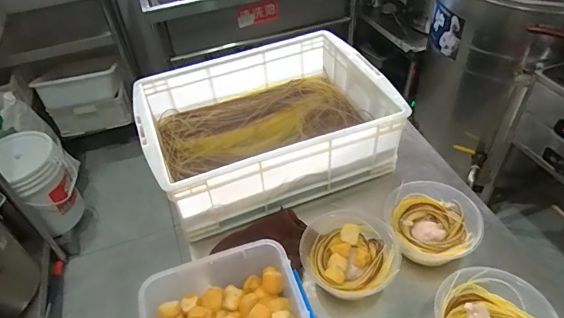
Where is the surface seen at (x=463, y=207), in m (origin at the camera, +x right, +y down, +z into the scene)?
(0.337, 0.091, 0.758)

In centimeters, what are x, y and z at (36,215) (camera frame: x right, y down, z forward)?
(-95.6, 22.0, 156.6)

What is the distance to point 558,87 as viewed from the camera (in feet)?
3.845

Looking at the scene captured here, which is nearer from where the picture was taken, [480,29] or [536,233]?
[480,29]

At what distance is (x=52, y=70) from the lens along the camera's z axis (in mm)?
1894

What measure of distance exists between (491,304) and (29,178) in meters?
1.531

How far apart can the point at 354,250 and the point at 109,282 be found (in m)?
1.312

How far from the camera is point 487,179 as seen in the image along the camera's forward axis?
5.208 ft

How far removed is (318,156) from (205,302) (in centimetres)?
33.5

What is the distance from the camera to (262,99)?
1.046 meters

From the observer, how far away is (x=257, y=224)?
826 mm

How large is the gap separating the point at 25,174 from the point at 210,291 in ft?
3.822

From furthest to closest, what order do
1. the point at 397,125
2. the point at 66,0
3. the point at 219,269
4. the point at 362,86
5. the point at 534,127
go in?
the point at 66,0 > the point at 534,127 > the point at 362,86 > the point at 397,125 > the point at 219,269

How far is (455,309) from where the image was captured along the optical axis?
65.1 cm

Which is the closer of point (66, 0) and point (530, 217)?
point (530, 217)

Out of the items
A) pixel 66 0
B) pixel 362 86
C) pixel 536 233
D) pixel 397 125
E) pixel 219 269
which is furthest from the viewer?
pixel 66 0

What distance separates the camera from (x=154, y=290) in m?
0.628

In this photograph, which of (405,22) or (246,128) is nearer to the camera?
(246,128)

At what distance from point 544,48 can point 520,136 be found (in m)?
0.346

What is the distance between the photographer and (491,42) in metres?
1.545

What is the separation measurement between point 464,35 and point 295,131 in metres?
0.972

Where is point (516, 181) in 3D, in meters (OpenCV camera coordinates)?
(0.984, 0.093, 1.713)

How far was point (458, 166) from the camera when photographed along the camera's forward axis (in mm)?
1759
